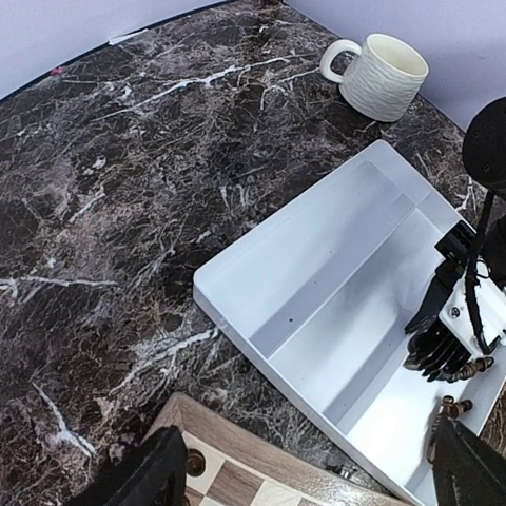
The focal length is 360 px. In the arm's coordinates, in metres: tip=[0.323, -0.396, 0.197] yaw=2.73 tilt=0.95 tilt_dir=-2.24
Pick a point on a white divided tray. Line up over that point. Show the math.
White divided tray: at (314, 294)
Spot straight below the gripper: (234, 437)
Error right in the image ≈ 0.066 m
Error up in the image ≈ 0.122 m
Image right, in the arm's axes = (cos(yaw), sin(yaw)) = (cos(2.73), sin(2.73)) = (-0.916, 0.400)
Image up, in the arm's axes = (-sin(yaw), cos(yaw)) = (-0.400, -0.916)
Move = error right * image right + error up * image up = 0.066 * (-0.916, 0.400) + 0.122 * (-0.400, -0.916) = (-0.109, -0.085) m
Target = tip + move = (0.323, -0.396) + (-0.109, -0.085) = (0.214, -0.481) m
Length of the move = sqrt((-0.109)^2 + (-0.085)^2) = 0.138 m
Lined up already (within 0.02 m)? 0.138 >= 0.02, so no
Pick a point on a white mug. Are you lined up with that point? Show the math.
White mug: at (387, 73)
Spot straight below the gripper: (234, 437)
Error right in the image ≈ 0.141 m
Error up in the image ≈ 0.381 m
Image right, in the arm's axes = (cos(yaw), sin(yaw)) = (cos(2.73), sin(2.73)) = (-0.916, 0.400)
Image up, in the arm's axes = (-sin(yaw), cos(yaw)) = (-0.400, -0.916)
Move = error right * image right + error up * image up = 0.141 * (-0.916, 0.400) + 0.381 * (-0.400, -0.916) = (-0.282, -0.293) m
Target = tip + move = (0.323, -0.396) + (-0.282, -0.293) = (0.041, -0.689) m
Length of the move = sqrt((-0.282)^2 + (-0.293)^2) = 0.407 m
Lined up (within 0.02 m)? 0.407 >= 0.02, so no
